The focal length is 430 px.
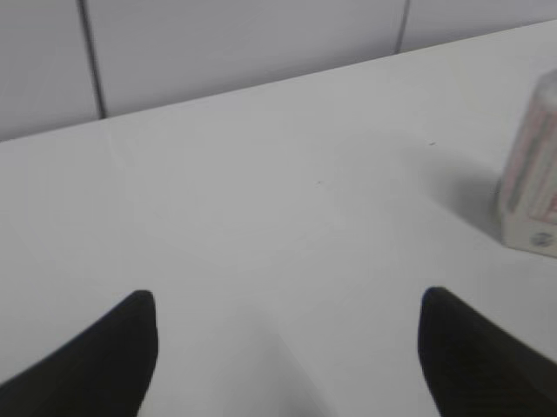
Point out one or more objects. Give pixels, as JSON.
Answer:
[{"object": "bottle", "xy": [533, 182]}]

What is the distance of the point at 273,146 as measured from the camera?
0.349 meters

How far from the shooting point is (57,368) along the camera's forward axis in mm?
81

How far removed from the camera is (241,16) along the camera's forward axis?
1.417 ft

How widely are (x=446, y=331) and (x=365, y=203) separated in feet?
0.619

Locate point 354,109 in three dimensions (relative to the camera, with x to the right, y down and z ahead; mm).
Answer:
(72, -80, 406)

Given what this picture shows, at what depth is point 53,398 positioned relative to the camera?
71mm

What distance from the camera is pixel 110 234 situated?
25.9 cm

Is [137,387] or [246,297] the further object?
[246,297]

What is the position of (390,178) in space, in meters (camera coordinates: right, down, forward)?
(0.082, -0.012, 0.314)

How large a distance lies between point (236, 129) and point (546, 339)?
0.267 m

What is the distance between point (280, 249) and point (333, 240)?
0.033 meters

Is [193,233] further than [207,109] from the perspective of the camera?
No

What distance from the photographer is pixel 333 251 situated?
0.816ft

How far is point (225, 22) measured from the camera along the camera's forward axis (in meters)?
0.425

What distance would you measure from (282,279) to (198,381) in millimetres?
68

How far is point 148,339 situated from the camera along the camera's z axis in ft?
0.368

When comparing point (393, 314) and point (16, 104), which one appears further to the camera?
point (16, 104)
